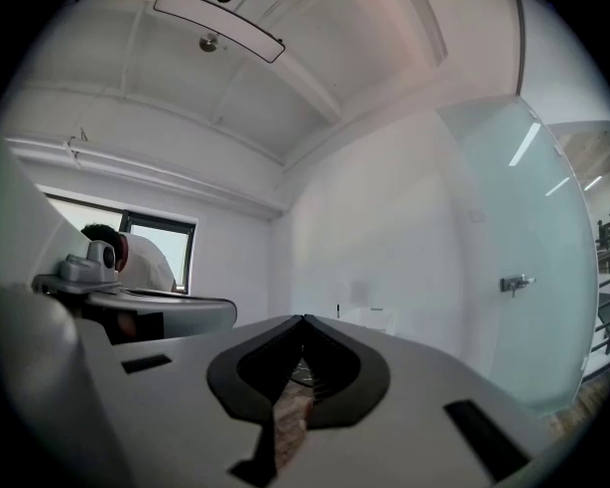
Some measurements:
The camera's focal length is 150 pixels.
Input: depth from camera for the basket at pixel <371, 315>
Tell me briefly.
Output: In this image, the depth of the basket at pixel <371, 315> is roughly 2.7 ft.
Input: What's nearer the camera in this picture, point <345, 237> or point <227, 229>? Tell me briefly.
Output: Of point <345, 237> and point <227, 229>, the shallower in depth is point <345, 237>.
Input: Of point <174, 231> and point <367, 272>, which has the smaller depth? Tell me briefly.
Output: Measured from the camera, the closer of point <174, 231> and point <367, 272> is point <367, 272>.
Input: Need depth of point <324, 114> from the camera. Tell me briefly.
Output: The estimated depth of point <324, 114> from the camera is 5.4 ft.
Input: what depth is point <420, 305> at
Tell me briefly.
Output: Along the camera's viewing axis, point <420, 305> is 2.7 ft out.
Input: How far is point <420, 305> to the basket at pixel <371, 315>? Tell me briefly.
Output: Straight-line distance, point <420, 305> to the basket at pixel <371, 315>: 1.2 ft.
